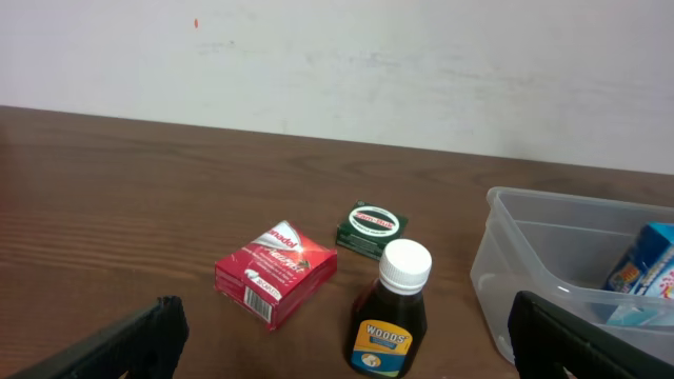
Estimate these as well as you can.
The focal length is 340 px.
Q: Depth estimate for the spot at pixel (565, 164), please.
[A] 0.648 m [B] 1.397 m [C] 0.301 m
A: [A]
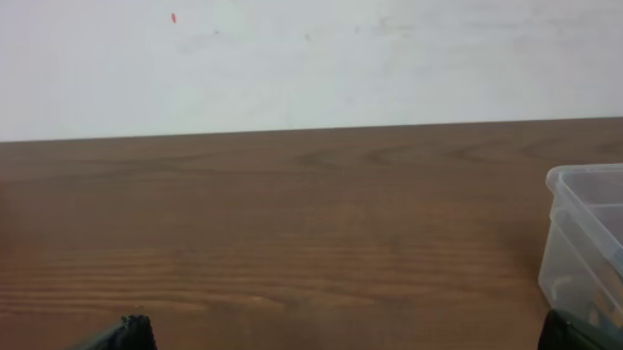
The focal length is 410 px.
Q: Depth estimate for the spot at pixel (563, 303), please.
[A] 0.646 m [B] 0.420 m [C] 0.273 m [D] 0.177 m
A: [C]
